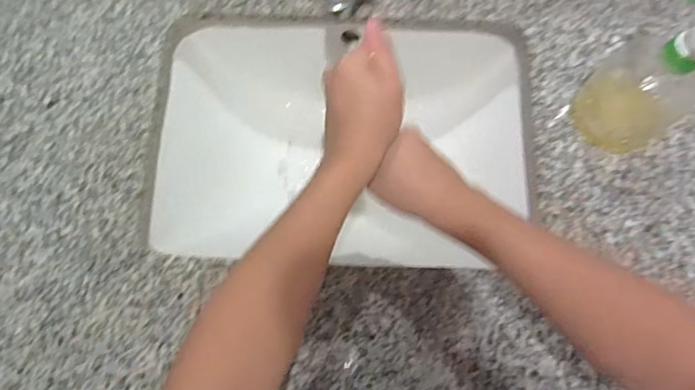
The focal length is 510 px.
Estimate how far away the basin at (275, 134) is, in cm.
65.2
